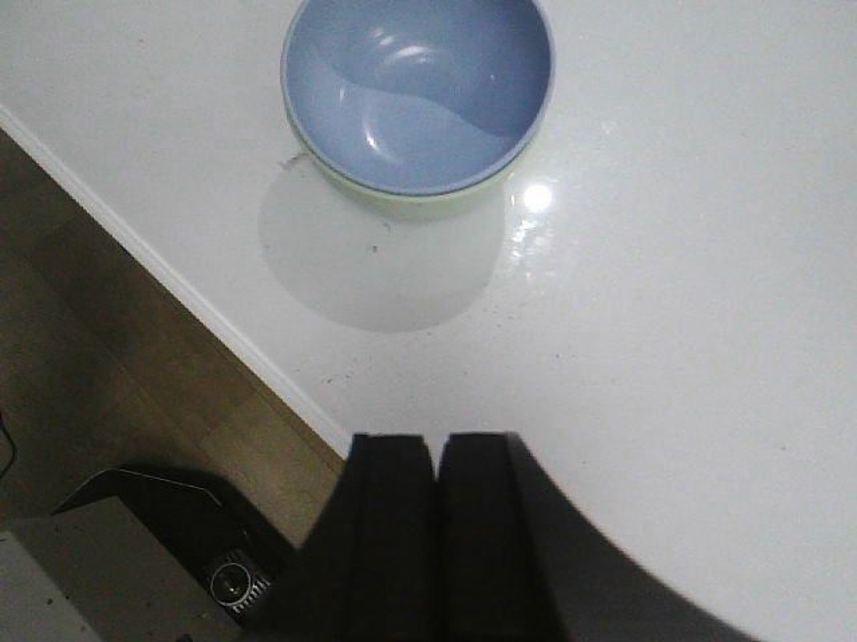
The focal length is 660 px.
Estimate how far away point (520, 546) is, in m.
0.087
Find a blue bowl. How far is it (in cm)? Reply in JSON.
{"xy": [415, 96], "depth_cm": 38.4}
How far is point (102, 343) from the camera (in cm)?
113.5
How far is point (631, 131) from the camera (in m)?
0.407
